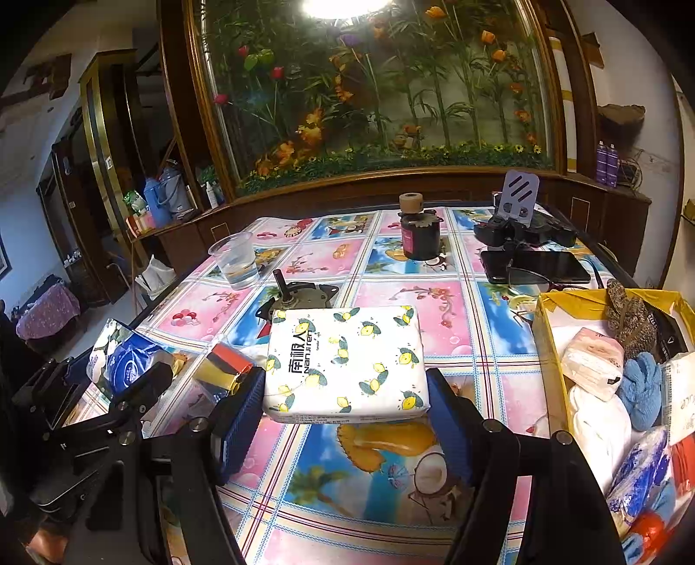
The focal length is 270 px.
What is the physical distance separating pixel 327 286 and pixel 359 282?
4.4 centimetres

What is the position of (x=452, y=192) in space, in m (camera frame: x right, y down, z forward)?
(0.513, -0.503, 1.102)

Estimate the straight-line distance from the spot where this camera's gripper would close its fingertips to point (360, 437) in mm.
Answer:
85

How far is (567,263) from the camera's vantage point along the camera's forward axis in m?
0.278

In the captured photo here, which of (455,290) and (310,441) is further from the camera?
(455,290)

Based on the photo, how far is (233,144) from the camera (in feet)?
4.177

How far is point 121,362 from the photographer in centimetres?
13.3

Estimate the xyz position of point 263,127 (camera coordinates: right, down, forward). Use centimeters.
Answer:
(-43.0, -94.0, 118.2)

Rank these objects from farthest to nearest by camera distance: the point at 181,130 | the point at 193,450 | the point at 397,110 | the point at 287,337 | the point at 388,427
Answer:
the point at 181,130
the point at 397,110
the point at 388,427
the point at 287,337
the point at 193,450

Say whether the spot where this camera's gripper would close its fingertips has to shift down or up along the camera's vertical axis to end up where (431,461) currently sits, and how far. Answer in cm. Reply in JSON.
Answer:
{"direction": "down", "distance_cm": 7.5}

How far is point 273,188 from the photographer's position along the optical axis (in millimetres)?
1334

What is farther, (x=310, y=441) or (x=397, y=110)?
(x=397, y=110)

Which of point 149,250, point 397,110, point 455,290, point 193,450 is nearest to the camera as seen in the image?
point 193,450

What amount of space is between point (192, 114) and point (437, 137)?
4.758 ft

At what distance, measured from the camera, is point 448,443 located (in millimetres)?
78

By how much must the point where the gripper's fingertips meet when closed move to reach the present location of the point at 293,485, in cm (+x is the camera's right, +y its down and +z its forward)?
(-3.6, 9.5, 2.5)

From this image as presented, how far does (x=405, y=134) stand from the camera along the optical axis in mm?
1090

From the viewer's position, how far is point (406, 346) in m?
0.116

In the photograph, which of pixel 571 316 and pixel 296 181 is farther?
pixel 296 181

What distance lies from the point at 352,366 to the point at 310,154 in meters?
1.370

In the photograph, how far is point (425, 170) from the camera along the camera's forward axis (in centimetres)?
107.6

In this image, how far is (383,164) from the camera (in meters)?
1.182

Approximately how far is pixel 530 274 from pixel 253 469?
35.1cm

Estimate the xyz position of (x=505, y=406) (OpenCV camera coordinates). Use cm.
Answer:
(12.7, 8.3, 16.9)

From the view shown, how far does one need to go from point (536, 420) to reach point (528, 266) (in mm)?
221

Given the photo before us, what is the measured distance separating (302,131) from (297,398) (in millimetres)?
1373

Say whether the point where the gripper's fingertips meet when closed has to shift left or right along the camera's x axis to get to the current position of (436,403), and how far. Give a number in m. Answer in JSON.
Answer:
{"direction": "right", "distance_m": 0.036}
